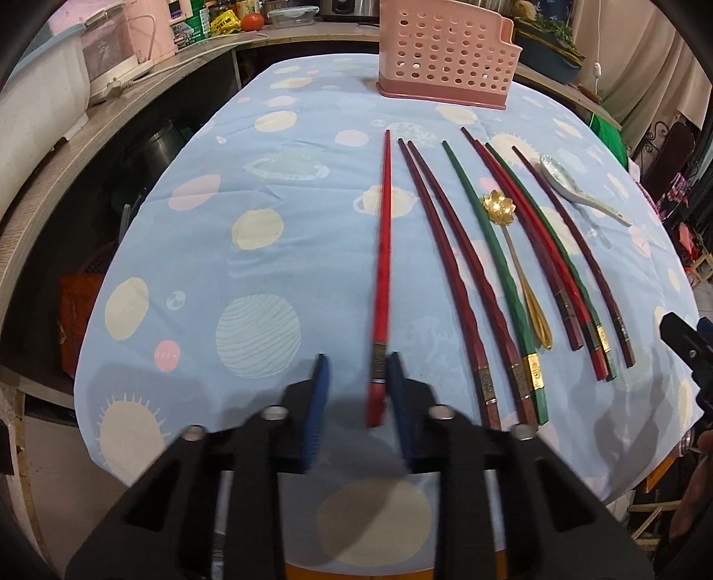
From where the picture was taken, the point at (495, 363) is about 12.8cm away.
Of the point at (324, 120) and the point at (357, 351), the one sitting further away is the point at (324, 120).
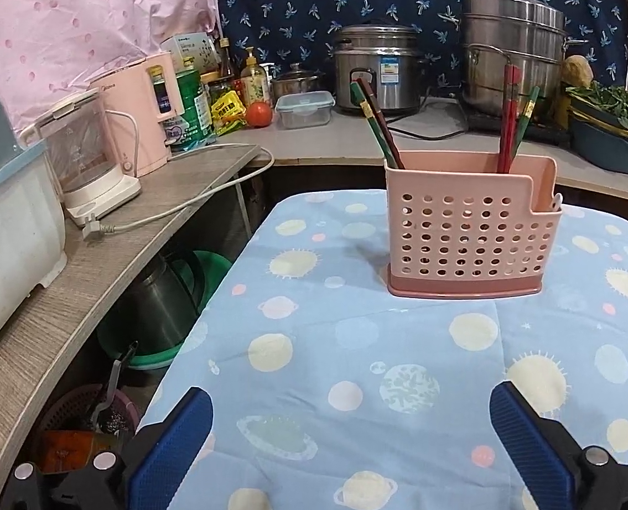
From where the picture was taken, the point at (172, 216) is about 45.9cm away.
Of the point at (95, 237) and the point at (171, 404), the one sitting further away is the point at (95, 237).
